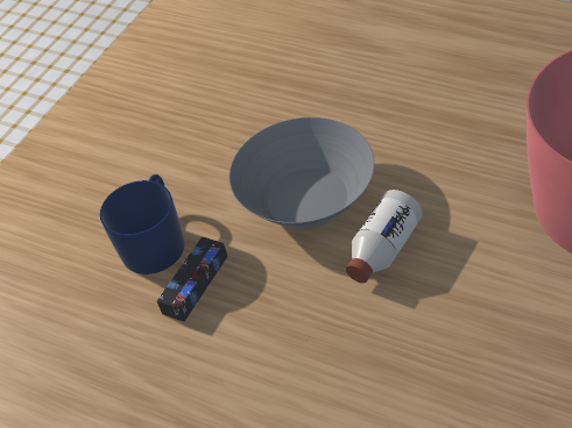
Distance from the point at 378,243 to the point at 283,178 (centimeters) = 22
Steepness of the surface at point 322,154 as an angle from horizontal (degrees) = 54
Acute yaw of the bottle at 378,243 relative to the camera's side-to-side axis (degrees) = 58
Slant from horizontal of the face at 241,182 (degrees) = 57
